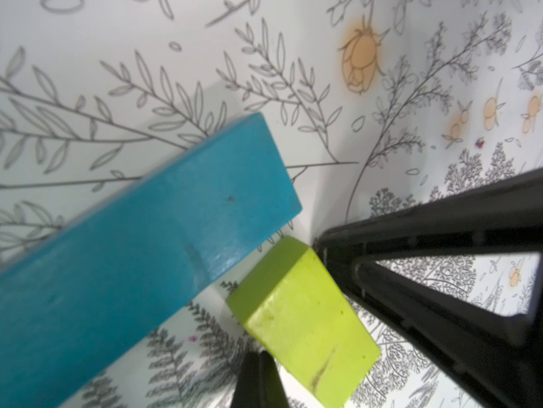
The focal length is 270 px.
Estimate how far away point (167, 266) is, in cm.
6.3
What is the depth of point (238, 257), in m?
0.07
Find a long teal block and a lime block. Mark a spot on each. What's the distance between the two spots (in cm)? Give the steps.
Long teal block: at (101, 272), depth ≈ 5.7 cm
Lime block: at (301, 326), depth ≈ 8.3 cm
Gap across the image ≈ 5.2 cm
Depth gap = 8.3 - 5.7 = 2.6 cm
Total distance = sqrt(gap across the image^2 + depth gap^2) = sqrt(5.2^2 + 2.6^2) = 5.8 cm
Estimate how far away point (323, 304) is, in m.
0.09
